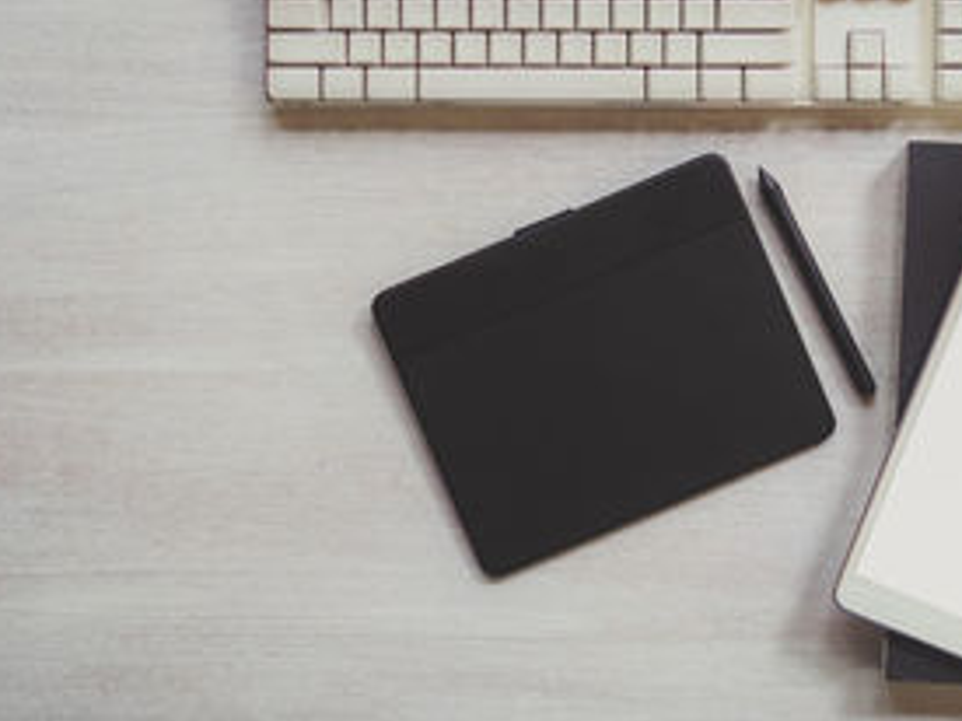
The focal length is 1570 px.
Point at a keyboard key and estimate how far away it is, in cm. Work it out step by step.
Location: (529, 85)
Opposite edges: (421, 85), (641, 85)
Size in the image = 641 - 421 = 220 px
Actual size ≈ 11.5 cm
Depth = focal length · actual size / size in the image = 1570 · 11.5 / 220 = 82.1 cm
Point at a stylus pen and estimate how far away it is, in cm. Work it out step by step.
Location: (816, 285)
Opposite edges: (760, 166), (869, 397)
Size in the image = √((869 - 760)² + (397 - 166)²) = 255 px
Actual size ≈ 13.6 cm
Depth = focal length · actual size / size in the image = 1570 · 13.6 / 255 = 83.7 cm
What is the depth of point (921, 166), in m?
0.83
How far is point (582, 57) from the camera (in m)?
0.82
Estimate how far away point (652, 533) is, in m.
0.84
